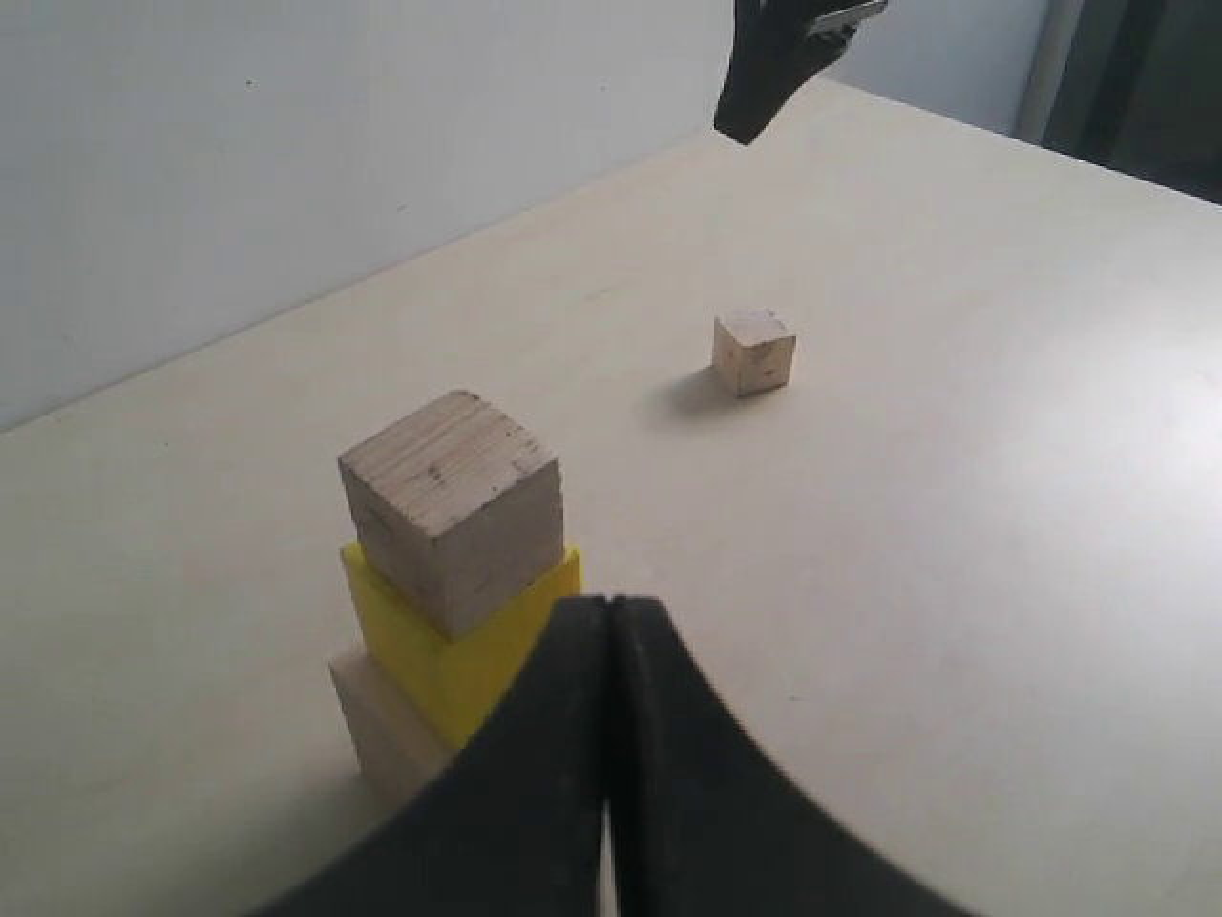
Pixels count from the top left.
1. Pretend the robot grabs the bright yellow cube seen at 455,679 and brings it to the small cube seen at 753,342. Does the gripper carry it left or right in the frame?
right
2. What depth direction, closer to the camera or farther from it, takes the bright yellow cube seen at 455,679 to the small cube seen at 753,342?
farther
3. The bright yellow cube seen at 455,679 stays where it is. Does the small cube seen at 753,342 need to move up or down in the image to get there?
down
4. Does the small cube seen at 753,342 measure narrower than 4 inches?
yes
